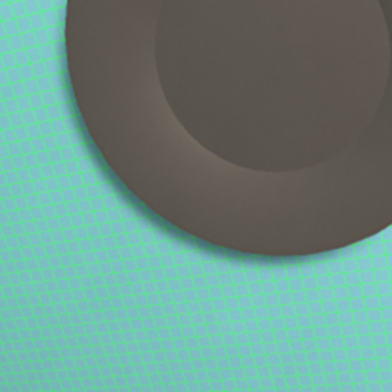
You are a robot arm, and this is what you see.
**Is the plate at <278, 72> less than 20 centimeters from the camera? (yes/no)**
No

